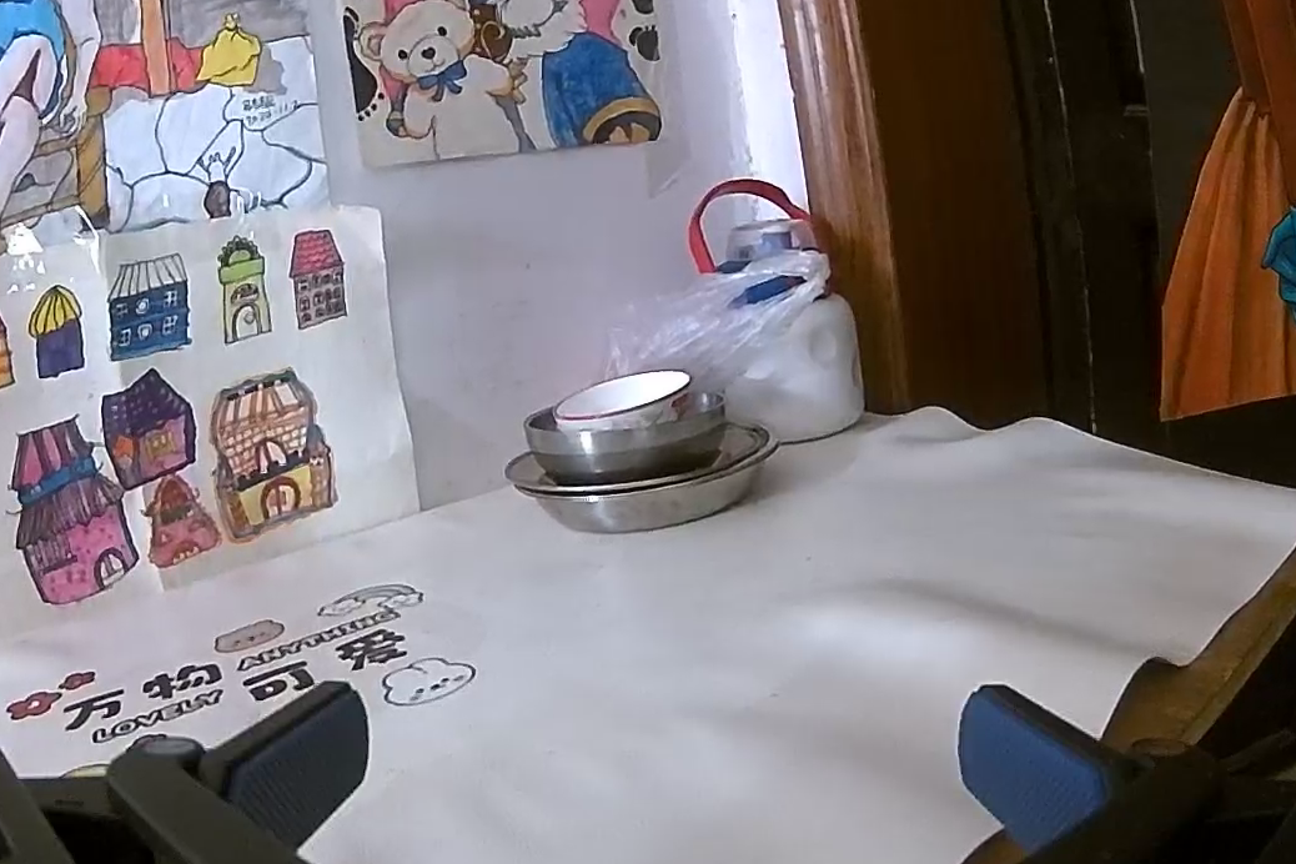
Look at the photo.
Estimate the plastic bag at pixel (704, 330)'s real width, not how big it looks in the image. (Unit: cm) 7.3
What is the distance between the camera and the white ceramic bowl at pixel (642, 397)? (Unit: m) 0.588
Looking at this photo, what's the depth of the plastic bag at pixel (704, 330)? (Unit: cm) 60.0
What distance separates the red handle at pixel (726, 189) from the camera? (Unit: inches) 26.9
